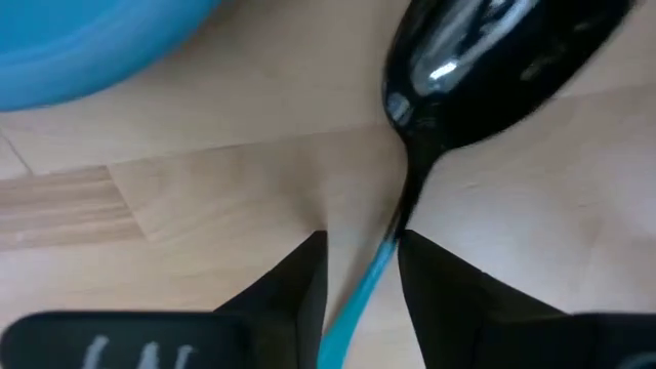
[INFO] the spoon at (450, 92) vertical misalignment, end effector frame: Up: 4.9 centimetres.
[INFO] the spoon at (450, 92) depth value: 8.1 centimetres.
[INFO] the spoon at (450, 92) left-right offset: Right: 1.9 centimetres.
